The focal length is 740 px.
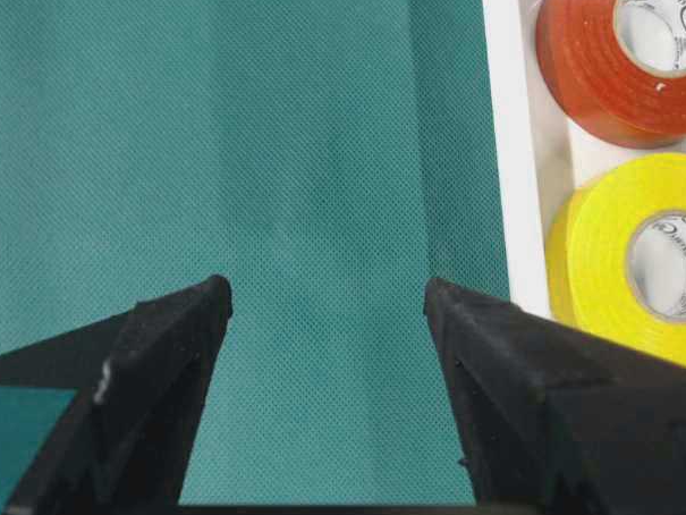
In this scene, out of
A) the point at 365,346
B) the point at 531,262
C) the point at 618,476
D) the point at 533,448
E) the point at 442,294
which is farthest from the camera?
the point at 365,346

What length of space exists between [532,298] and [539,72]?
9.2 centimetres

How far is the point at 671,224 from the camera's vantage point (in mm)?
247

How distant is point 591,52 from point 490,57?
47 millimetres

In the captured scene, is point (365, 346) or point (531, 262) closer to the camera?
point (531, 262)

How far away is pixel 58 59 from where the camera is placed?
23.5cm

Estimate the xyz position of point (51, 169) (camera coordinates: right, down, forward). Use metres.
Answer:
(-0.091, -0.027, 0.230)

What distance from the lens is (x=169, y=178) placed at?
0.236 meters

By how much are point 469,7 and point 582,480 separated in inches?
8.23

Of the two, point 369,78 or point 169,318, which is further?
point 369,78

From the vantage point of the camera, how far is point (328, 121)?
0.246 meters

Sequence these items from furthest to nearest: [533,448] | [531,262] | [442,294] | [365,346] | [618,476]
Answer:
[365,346] > [531,262] > [442,294] > [533,448] > [618,476]

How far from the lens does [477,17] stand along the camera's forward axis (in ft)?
0.846

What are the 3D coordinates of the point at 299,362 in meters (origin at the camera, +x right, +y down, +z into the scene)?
(-0.014, 0.033, 0.234)

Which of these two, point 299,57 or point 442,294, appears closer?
point 442,294

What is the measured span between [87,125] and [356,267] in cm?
9.7

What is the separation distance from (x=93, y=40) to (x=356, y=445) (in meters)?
0.155

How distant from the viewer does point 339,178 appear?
9.60 inches

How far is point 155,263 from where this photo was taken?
0.231 meters

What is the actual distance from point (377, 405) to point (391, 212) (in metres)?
0.063

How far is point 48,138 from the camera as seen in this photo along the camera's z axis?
0.759ft

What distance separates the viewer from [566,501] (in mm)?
88

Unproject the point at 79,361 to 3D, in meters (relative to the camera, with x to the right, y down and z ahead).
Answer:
(-0.035, 0.014, 0.097)
